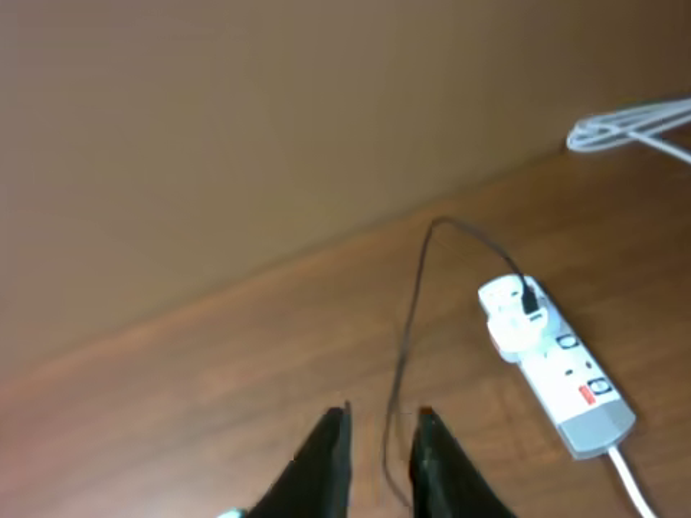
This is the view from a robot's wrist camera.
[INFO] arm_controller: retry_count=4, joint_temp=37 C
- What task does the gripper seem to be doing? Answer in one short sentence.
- It seems to be handling a dark cable, perhaps to plug it in or unplug it.
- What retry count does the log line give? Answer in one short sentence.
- The log line gives a retry count of 4.
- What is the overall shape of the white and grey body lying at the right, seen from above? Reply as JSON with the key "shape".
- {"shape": "long rectangle with rounded corners"}
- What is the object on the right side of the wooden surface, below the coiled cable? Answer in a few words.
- A white power strip
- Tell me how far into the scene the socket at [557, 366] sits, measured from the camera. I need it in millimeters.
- 441 millimeters.
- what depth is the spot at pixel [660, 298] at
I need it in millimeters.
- 471 millimeters.
